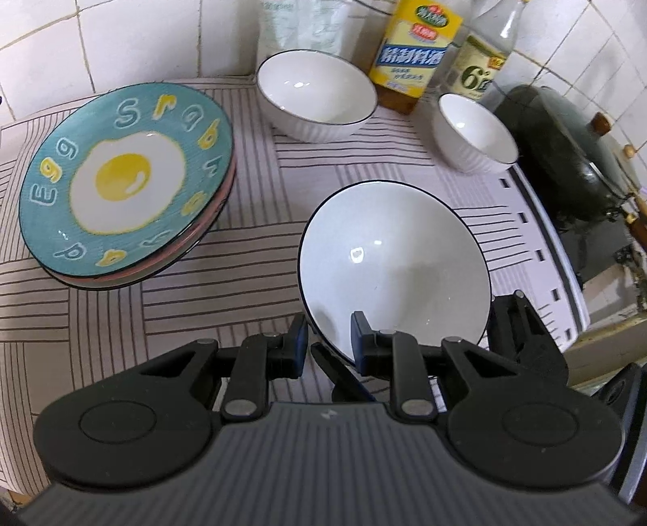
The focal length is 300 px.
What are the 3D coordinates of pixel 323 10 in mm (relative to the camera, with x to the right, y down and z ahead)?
(-2, -261, 255)

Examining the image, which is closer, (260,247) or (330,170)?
(260,247)

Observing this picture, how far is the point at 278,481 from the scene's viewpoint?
4.0 centimetres

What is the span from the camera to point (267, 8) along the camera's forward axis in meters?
0.239

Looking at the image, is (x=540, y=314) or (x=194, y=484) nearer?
(x=194, y=484)

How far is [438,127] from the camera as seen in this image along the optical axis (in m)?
0.315

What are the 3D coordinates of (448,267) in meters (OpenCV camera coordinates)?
(0.084, 0.012, 0.195)

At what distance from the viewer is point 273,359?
91 mm

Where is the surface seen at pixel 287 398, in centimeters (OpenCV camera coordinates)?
(-2.6, 10.3, 19.0)

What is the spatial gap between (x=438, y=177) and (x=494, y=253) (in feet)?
0.359

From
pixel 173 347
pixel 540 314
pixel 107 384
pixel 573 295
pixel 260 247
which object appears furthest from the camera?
pixel 573 295

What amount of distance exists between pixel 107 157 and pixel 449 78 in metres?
0.431

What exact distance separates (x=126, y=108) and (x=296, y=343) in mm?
288

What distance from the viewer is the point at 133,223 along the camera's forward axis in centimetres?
19.7

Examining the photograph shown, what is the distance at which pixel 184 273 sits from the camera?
0.214 meters

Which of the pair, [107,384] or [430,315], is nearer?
[107,384]

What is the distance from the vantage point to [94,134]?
0.216 m

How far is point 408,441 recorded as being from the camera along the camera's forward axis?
5.0cm

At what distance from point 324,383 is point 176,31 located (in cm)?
39.9

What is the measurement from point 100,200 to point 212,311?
136mm

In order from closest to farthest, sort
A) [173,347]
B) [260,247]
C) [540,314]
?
1. [173,347]
2. [260,247]
3. [540,314]

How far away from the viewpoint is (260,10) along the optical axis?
246 millimetres

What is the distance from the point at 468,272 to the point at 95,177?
0.309 metres
